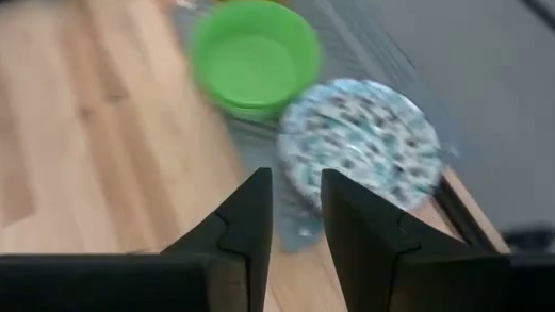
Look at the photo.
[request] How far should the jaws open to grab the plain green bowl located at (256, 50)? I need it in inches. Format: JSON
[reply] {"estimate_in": 4.7}
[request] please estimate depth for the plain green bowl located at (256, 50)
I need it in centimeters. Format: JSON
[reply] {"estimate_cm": 35.6}
